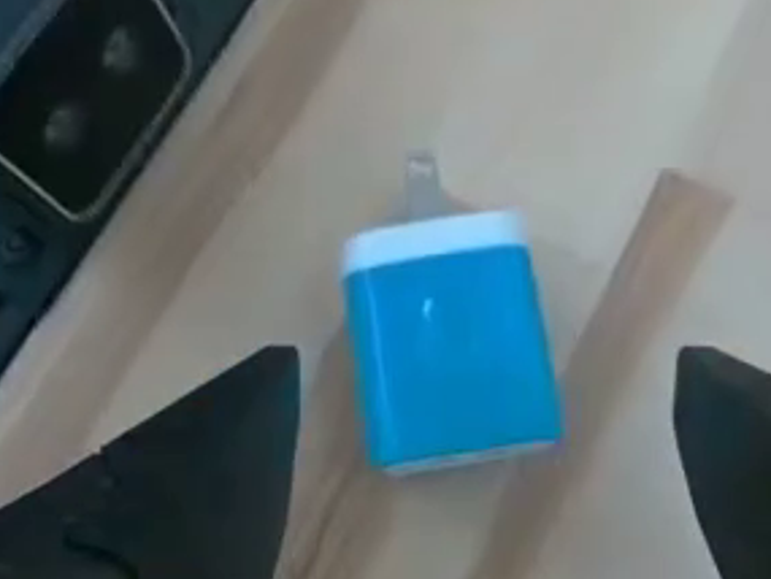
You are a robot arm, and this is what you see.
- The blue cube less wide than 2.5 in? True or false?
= True.
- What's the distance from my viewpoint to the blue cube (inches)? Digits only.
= 5.6
